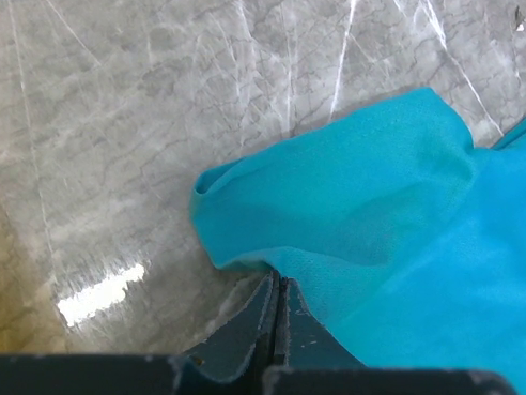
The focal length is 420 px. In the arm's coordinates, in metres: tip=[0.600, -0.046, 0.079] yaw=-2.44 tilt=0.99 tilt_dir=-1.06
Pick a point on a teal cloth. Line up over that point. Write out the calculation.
Teal cloth: pixel (439, 253)
Going straight down, the gripper lands at: (255, 282)
Gap right in the picture ≈ 0.100 m
Gap up in the picture ≈ 0.016 m
Picture right, in the arm's axes = (cos(yaw), sin(yaw)) = (cos(-2.44), sin(-2.44)) = (-0.764, -0.645)
Picture up, in the arm's axes = (-sin(yaw), cos(yaw)) = (0.645, -0.764)
Move = gap right × picture right + gap up × picture up = 0.100 × (-0.764, -0.645) + 0.016 × (0.645, -0.764) = (-0.066, -0.077) m
Target = tip + move = (0.600, -0.046) + (-0.066, -0.077) = (0.534, -0.123) m
Length of the move = √((-0.066)² + (-0.077)²) = 0.101 m
Lined up before moving (within 0.02 m)? 0.101 ≥ 0.02, so no
